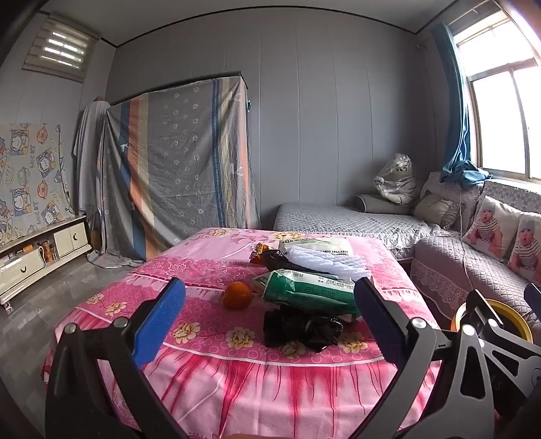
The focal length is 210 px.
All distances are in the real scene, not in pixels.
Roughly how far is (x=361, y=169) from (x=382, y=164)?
263 millimetres

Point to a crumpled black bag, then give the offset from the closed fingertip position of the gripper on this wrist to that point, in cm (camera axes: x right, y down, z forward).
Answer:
(301,329), offset (4.6, 12.8, 14.2)

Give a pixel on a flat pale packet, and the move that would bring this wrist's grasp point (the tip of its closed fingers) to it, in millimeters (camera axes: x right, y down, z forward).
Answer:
[318,244], offset (99, 18, 291)

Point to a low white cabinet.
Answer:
[37,257]

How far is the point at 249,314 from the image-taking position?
344mm

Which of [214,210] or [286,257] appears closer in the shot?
[286,257]

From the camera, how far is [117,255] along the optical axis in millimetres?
1740

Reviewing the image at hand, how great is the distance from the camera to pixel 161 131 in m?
1.50

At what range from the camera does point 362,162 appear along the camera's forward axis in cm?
199.6

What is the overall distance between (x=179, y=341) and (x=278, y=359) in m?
0.15

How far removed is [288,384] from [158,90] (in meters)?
2.14

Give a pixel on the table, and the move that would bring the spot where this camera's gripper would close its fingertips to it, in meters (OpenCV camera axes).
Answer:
(209, 378), offset (-0.076, 0.164, 0.065)

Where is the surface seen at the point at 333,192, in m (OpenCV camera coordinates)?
(0.657, -0.279, 2.091)

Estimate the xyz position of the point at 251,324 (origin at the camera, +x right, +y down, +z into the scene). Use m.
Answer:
(-0.032, 0.176, 0.317)

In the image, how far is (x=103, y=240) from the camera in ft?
5.58

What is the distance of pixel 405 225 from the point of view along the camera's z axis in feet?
4.48

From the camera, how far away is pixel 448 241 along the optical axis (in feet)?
3.20

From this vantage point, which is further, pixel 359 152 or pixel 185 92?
pixel 359 152

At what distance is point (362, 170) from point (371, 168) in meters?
0.11

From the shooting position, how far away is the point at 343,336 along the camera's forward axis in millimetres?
276

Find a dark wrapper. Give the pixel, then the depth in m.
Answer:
(281, 259), 0.350 m

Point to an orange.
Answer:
[237, 295]

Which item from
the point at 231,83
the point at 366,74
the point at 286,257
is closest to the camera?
the point at 286,257
